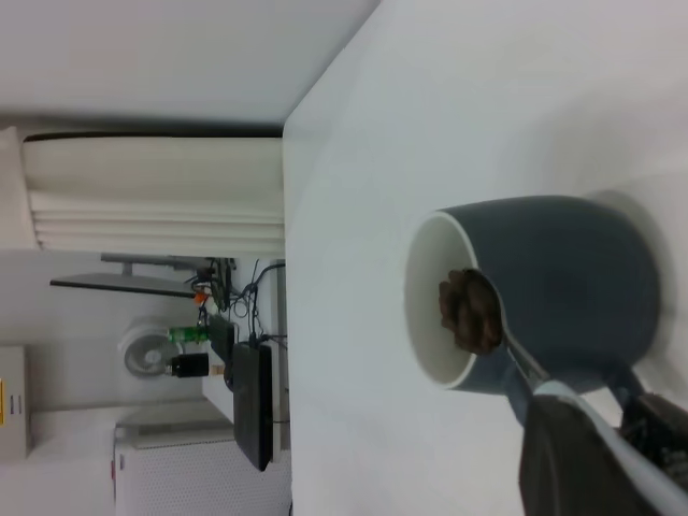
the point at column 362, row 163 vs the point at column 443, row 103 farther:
point at column 362, row 163
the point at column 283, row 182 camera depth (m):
0.902
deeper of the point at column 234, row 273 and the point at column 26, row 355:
point at column 26, row 355
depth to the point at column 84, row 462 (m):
2.761
